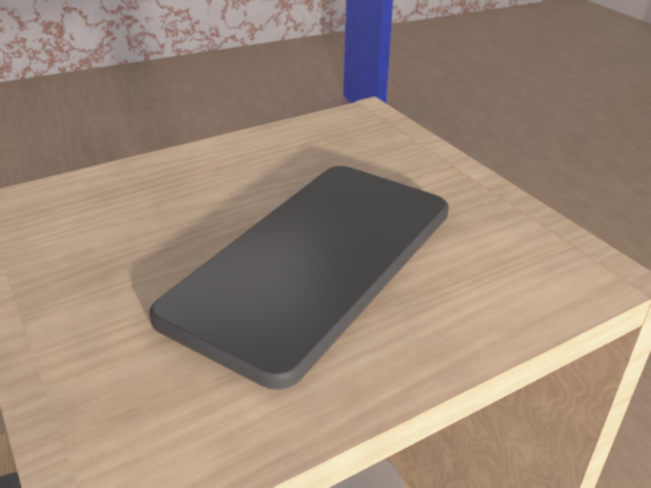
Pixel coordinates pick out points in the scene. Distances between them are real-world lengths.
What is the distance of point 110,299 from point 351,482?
23.5 cm

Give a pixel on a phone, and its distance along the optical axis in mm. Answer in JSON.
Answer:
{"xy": [299, 276], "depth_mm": 288}

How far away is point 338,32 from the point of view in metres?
3.605

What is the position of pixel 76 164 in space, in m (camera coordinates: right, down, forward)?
(-0.890, -0.284, 2.412)

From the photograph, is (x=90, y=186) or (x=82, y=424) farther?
(x=90, y=186)

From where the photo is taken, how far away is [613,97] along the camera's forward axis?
9.663ft

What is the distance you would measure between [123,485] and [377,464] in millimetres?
273

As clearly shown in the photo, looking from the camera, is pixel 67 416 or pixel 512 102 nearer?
pixel 67 416

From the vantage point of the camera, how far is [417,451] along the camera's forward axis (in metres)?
0.530

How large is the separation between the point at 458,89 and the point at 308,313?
287.9 cm

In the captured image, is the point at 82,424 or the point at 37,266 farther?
the point at 37,266

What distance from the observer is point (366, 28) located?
2545mm

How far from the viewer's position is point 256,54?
10.883 feet

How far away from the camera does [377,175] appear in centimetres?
37.5

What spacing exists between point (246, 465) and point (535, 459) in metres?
0.239

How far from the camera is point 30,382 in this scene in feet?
0.814

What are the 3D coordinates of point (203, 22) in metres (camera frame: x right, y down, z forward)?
(-0.594, -1.075, 3.264)

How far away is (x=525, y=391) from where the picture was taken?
387 mm
